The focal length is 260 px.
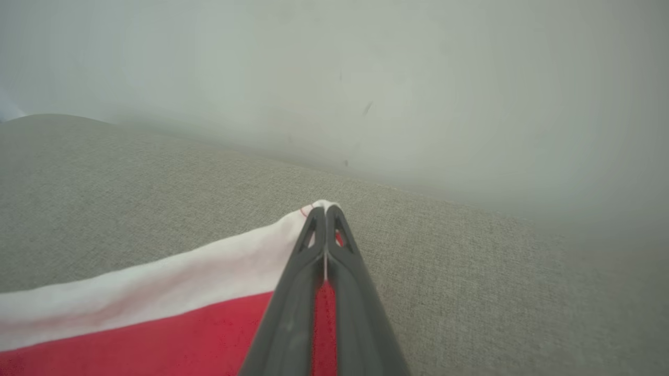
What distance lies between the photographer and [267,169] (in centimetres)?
22.3

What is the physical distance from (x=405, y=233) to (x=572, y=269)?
0.089 metres

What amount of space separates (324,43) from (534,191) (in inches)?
11.59

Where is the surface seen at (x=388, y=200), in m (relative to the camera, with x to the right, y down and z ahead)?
(0.038, -0.004, 0.184)

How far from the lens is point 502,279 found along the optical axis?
0.435 feet

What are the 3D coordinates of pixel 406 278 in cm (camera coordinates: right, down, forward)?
(3.8, 3.8, 13.7)

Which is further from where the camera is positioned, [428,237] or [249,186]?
[249,186]

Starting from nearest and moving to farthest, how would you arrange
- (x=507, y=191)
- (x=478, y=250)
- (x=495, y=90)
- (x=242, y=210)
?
1. (x=478, y=250)
2. (x=242, y=210)
3. (x=495, y=90)
4. (x=507, y=191)

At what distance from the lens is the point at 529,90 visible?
0.773 feet

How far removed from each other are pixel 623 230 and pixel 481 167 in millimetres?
179

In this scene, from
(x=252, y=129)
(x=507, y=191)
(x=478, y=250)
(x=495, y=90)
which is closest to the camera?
(x=478, y=250)

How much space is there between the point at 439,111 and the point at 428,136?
31mm

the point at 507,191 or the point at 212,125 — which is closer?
the point at 507,191

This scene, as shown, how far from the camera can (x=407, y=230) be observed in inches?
6.39

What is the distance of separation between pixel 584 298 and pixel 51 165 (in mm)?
457

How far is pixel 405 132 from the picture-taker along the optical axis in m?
0.313

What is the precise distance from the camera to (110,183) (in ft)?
0.731

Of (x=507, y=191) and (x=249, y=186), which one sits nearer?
(x=249, y=186)

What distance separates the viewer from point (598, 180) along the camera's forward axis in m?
0.262

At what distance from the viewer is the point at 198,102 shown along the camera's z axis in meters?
0.416

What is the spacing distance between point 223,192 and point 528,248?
0.210 meters

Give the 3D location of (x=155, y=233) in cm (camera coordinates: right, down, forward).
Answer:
(-12.3, 1.8, 17.2)

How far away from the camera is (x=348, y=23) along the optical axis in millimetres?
258
